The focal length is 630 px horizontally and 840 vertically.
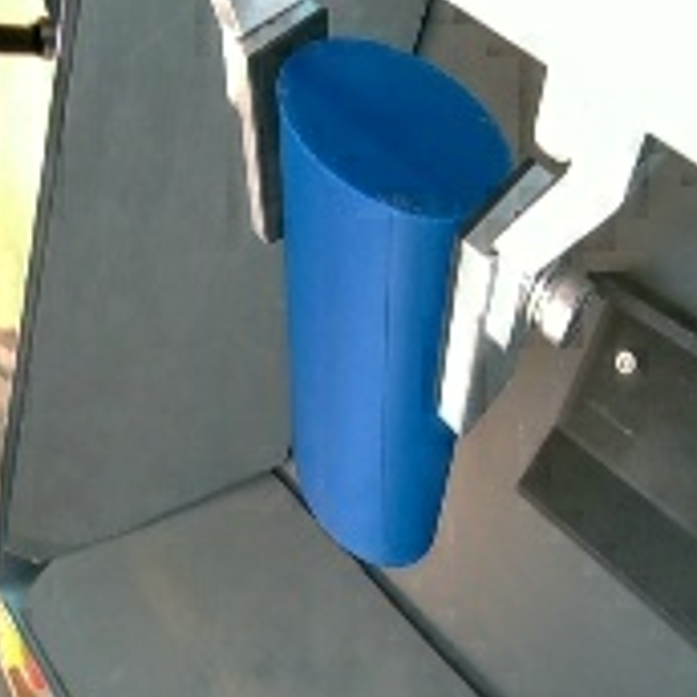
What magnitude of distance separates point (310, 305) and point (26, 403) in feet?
1.35

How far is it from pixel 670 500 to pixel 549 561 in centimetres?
7.9

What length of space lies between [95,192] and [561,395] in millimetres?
319

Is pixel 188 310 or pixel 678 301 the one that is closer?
pixel 678 301

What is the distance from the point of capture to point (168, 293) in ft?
1.50

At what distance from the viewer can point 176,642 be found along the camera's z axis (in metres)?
0.46

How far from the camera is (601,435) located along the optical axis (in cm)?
36.2

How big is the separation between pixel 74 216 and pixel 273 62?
1.122 feet

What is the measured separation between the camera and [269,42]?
0.448 feet

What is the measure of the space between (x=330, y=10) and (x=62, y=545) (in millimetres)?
375

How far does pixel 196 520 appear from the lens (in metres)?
0.51

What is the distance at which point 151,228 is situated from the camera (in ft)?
1.45

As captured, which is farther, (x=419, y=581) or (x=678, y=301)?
(x=419, y=581)

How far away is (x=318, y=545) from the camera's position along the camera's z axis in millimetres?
481

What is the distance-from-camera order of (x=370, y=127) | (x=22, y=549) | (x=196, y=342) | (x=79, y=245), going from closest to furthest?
(x=370, y=127) < (x=79, y=245) < (x=196, y=342) < (x=22, y=549)

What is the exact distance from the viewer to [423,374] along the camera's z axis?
5.35 inches

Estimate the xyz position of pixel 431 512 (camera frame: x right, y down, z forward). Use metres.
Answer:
(0.022, 0.033, 0.168)

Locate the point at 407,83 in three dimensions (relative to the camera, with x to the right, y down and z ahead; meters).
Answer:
(0.013, -0.043, 0.141)

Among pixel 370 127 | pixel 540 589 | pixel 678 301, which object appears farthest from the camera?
pixel 540 589

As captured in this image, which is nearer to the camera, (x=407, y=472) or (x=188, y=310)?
(x=407, y=472)

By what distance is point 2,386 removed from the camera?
1.44 meters

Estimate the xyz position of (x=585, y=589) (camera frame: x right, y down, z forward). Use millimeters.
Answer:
(145, 111, 379)
